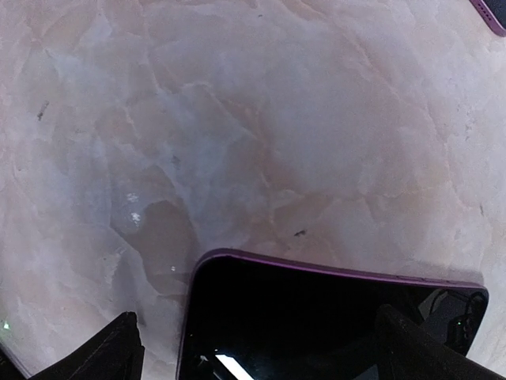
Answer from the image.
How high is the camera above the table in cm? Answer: ~9.6 cm.
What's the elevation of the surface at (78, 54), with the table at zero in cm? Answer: ~0.0 cm.
